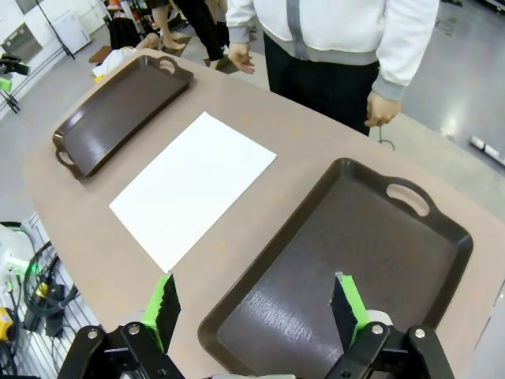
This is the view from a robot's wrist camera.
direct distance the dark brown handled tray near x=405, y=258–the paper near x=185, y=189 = 0.411 metres.
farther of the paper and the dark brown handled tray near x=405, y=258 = The paper.
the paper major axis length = 0.294 metres.
